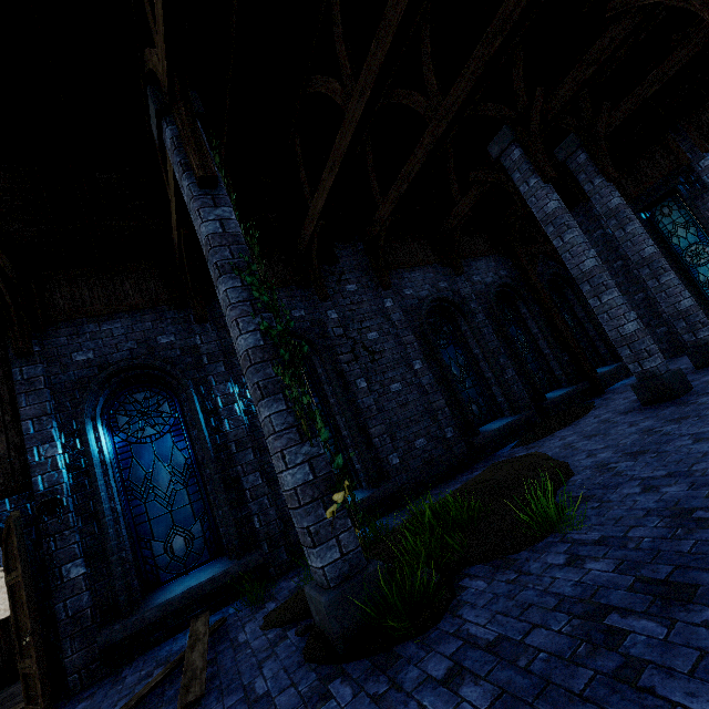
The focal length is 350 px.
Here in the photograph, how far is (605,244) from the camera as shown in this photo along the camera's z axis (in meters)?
14.4

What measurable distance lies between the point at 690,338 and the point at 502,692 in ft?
35.2

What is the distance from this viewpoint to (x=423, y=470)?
28.0 ft

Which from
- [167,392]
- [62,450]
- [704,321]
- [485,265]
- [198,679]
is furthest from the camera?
[485,265]

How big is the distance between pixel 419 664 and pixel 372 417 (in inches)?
232

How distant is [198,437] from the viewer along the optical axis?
6.88 m

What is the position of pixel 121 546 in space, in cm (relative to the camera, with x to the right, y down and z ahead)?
(-383, 316, 583)

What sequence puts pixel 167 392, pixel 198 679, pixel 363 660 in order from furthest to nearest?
pixel 167 392
pixel 198 679
pixel 363 660

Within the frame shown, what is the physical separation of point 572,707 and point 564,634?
1.86 ft

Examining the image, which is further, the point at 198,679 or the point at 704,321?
the point at 704,321

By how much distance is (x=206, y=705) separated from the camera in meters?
3.33

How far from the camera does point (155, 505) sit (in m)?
6.59

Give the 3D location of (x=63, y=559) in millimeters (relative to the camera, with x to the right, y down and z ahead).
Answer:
(-4515, 3191, 5504)

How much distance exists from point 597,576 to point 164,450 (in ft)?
23.1

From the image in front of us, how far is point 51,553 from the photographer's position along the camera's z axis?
5.48 metres

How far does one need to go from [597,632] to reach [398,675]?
1420mm

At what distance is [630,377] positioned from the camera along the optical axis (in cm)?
1289

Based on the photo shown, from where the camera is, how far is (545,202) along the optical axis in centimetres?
840

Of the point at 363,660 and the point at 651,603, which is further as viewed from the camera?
the point at 363,660

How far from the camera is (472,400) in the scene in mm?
10453

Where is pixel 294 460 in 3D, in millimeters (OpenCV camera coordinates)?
(-631, 1106, 3707)

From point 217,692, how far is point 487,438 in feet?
24.7

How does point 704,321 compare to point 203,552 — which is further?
point 704,321
